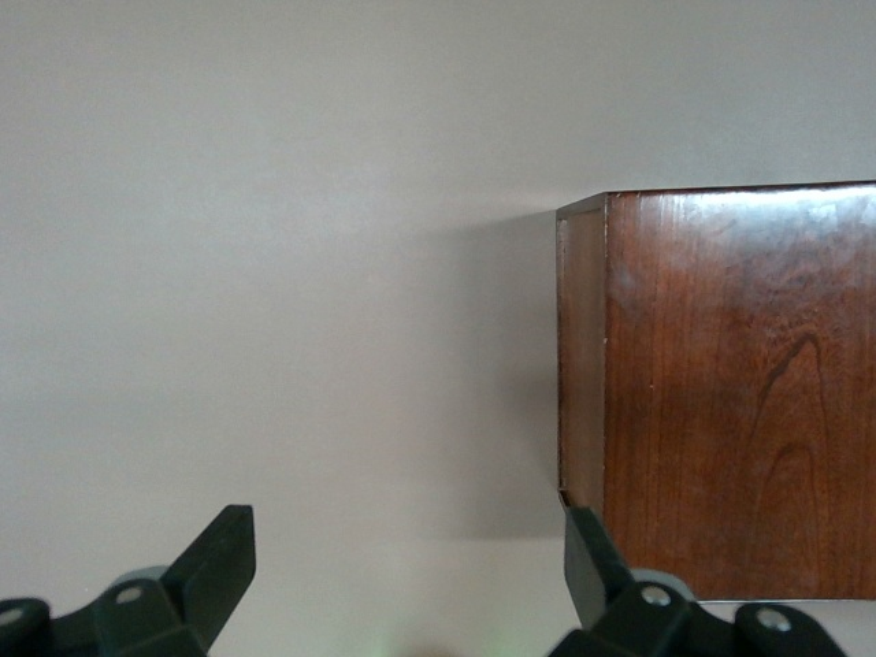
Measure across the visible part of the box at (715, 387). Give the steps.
Actual size ≈ 33.7 cm
Edge pixels: (715, 189), (715, 598)
Size in the image = 598 - 189 = 409 px
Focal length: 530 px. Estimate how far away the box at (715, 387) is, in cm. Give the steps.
Depth = focal length · actual size / size in the image = 530 · 33.7 / 409 = 43.7 cm
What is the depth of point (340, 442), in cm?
65.9
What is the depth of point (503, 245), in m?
0.613
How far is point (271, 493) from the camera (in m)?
0.674
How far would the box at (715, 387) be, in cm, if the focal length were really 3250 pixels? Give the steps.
Depth = focal length · actual size / size in the image = 3250 · 33.7 / 409 = 267.8 cm
